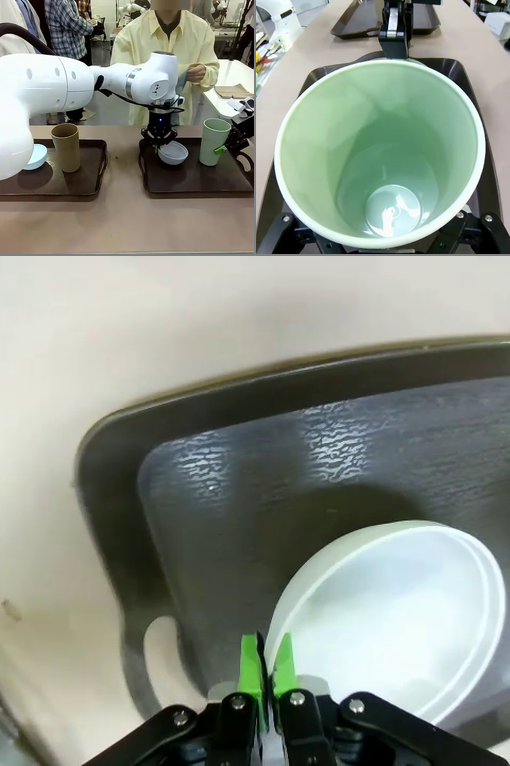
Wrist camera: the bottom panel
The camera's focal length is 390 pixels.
Q1. From the camera, how far is the spot at column 112, row 492? [inches]
A1. About 6.5 inches.

Q2. distance from the greyish white bowl @ column 394, row 618 to the spot at column 222, row 513? [inches]
A2. Best guess: 3.8 inches.

Q3. Measure the spot at column 165, row 299 to the spot at column 112, row 492, straight line. [inches]
A3. Around 3.6 inches, point to point.

Q4. The greyish white bowl @ column 394, row 618 — depth? [inches]
A4. It's roughly 6.6 inches from the lens.

Q5. If you stretched a string from the spot at column 233, row 354 straight to the spot at column 236, row 349, how long would it be? [inches]
A5. Approximately 0.1 inches.

